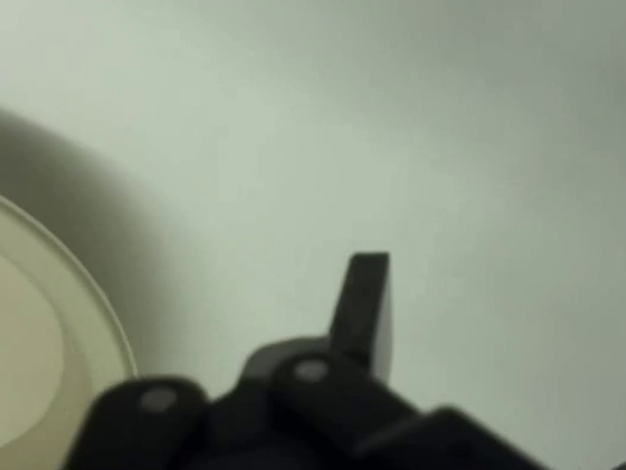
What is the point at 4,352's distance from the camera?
0.323 metres

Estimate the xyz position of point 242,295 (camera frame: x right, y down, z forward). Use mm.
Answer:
(-23, 20, 307)

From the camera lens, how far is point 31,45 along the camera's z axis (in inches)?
11.11

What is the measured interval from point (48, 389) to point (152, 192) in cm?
8.3

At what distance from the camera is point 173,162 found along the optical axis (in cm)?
29.2

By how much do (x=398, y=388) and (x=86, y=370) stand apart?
0.341ft

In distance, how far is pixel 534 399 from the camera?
311 mm

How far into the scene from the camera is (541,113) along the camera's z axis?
10.71 inches

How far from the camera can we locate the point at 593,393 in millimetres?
308

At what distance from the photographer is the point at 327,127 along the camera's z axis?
282 millimetres

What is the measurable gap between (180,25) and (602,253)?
156mm

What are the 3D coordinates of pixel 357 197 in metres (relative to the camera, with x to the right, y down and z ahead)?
(0.015, -0.012, 0.290)

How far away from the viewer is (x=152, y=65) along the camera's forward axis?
0.280 m

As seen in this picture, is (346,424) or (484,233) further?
(484,233)

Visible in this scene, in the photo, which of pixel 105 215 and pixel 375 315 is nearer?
pixel 375 315

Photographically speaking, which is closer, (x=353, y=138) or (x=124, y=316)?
(x=353, y=138)

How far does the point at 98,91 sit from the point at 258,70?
0.050 meters

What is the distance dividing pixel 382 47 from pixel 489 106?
0.039m

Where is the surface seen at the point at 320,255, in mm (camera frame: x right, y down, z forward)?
(3, 7, 299)

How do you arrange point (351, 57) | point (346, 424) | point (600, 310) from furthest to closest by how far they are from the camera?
point (600, 310), point (351, 57), point (346, 424)

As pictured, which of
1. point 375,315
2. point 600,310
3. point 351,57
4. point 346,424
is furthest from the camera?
point 600,310

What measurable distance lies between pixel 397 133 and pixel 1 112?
0.124 m

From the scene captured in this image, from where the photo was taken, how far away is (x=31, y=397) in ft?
1.080
